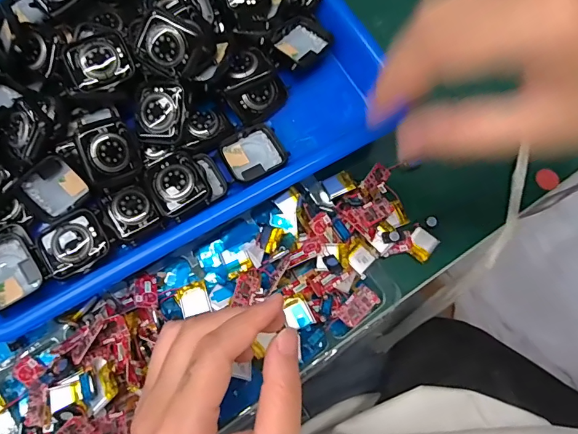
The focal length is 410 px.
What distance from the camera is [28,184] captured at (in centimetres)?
24.2

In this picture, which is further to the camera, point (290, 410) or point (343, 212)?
point (343, 212)

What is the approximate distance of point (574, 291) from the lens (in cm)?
61.6

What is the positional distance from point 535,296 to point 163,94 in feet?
2.01

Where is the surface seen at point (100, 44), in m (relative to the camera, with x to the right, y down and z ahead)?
(-0.122, -0.111, 0.245)

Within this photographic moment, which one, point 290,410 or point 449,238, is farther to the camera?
point 449,238

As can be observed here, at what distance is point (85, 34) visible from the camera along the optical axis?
0.26 meters

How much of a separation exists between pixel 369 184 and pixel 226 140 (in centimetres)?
11.0

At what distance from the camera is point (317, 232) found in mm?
279

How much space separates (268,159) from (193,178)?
57 mm

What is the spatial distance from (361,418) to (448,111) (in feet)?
0.79

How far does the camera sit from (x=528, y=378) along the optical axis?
15.36 inches

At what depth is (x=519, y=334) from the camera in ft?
2.19

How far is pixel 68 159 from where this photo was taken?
239 mm

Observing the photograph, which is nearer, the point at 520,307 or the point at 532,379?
the point at 532,379

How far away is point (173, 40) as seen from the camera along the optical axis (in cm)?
24.8

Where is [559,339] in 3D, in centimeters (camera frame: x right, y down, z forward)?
(36.6, 16.7, 63.5)

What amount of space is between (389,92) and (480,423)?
10.25 inches

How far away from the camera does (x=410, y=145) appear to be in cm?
21.2

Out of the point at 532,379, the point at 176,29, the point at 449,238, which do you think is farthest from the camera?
the point at 532,379

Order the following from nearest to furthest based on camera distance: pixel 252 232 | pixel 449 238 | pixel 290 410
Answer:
pixel 290 410, pixel 252 232, pixel 449 238

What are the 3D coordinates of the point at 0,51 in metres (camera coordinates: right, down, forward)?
(-0.198, -0.114, 0.251)

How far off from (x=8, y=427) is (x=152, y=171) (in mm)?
183
